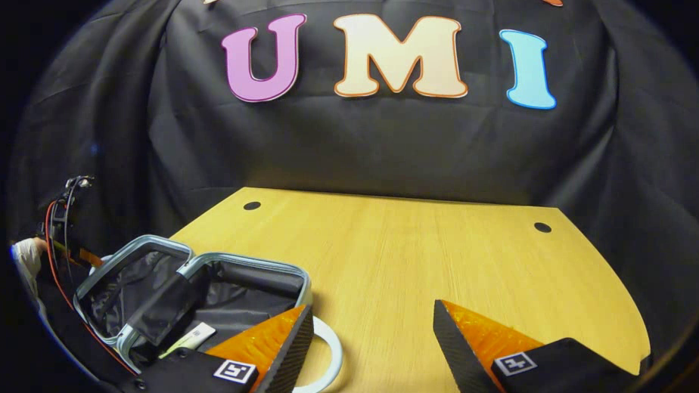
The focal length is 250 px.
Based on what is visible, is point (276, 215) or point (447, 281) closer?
point (447, 281)

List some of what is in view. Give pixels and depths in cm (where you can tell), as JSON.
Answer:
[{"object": "suitcase", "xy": [112, 266]}, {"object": "skin care tube", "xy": [191, 338], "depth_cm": 25.8}]

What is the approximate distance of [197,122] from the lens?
0.698 m

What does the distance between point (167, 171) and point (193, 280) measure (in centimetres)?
69.5

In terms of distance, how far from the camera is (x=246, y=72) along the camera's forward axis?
60.4 centimetres

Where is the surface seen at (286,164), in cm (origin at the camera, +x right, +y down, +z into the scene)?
(-20.0, -11.5, 73.6)

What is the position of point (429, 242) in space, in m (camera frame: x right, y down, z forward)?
(0.181, 0.120, 0.517)

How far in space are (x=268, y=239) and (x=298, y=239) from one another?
72 mm

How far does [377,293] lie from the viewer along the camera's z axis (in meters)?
0.381

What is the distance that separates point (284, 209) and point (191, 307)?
16.19 inches

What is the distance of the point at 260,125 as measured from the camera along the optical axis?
682mm

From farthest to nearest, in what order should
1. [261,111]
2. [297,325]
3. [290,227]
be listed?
[261,111], [290,227], [297,325]

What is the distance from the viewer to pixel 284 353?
0.085 metres

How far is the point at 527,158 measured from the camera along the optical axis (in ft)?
1.912

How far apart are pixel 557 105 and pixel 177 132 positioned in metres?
1.322

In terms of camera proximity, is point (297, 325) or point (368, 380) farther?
point (368, 380)

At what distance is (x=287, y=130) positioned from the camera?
26.85 inches

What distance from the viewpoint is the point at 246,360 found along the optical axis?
2.95 inches
